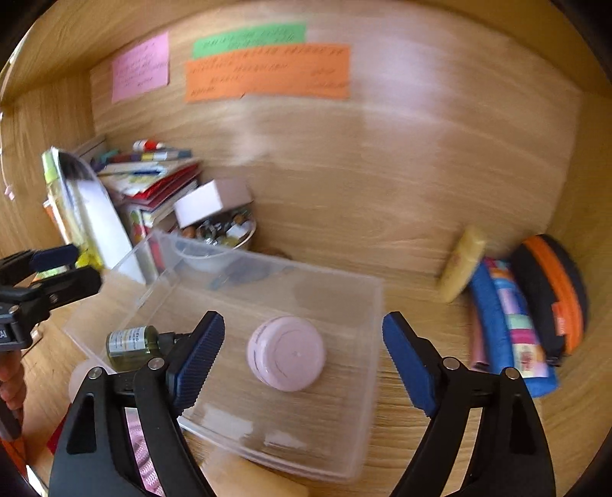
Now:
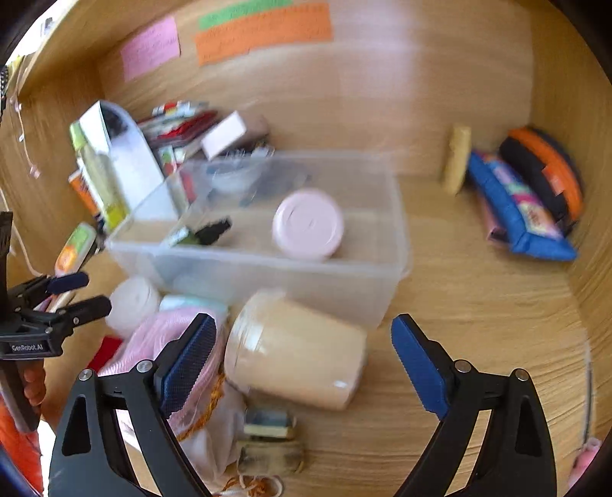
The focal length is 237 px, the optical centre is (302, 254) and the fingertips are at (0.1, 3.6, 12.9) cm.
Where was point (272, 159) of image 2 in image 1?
[246, 255]
